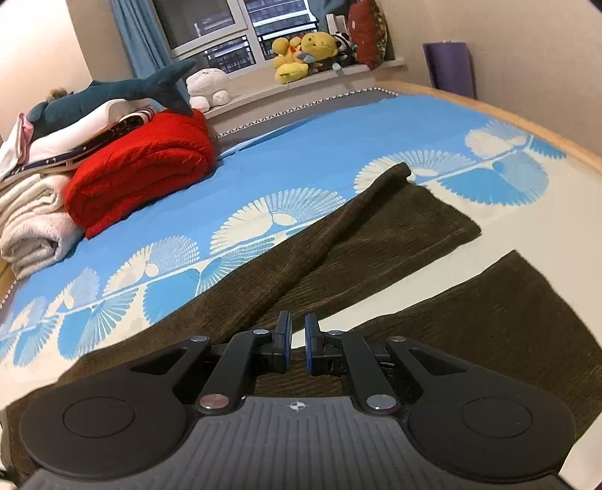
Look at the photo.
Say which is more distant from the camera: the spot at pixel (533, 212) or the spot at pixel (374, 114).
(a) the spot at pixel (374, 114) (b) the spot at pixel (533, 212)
a

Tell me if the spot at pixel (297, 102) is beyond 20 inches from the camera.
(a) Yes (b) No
a

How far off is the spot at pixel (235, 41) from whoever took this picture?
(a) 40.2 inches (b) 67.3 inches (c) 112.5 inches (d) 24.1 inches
b

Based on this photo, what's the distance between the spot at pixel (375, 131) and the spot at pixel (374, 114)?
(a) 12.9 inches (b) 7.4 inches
b

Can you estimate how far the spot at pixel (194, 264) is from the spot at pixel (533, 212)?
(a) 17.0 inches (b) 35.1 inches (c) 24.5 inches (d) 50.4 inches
c

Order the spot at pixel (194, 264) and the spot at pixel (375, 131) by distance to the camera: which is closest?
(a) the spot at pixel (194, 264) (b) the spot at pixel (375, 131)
a

